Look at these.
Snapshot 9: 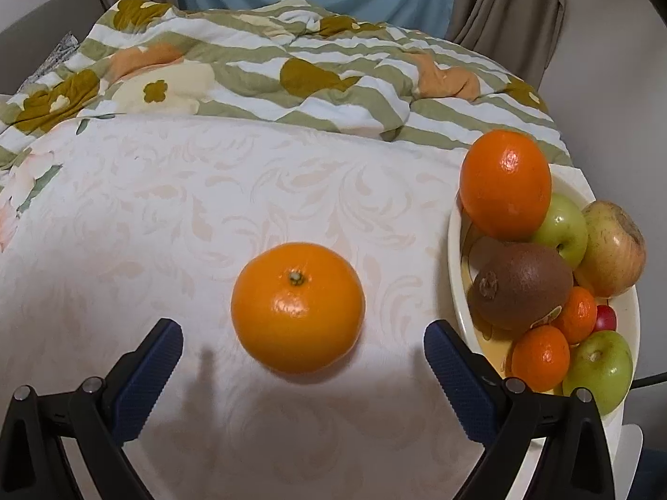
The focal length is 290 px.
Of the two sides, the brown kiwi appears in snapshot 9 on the right.
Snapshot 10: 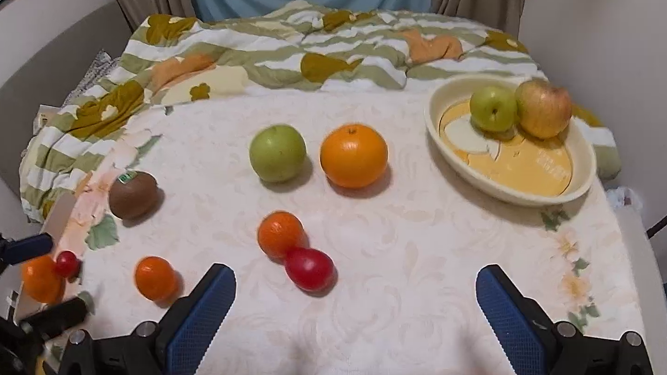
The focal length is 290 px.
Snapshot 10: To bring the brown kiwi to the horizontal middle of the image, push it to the right.
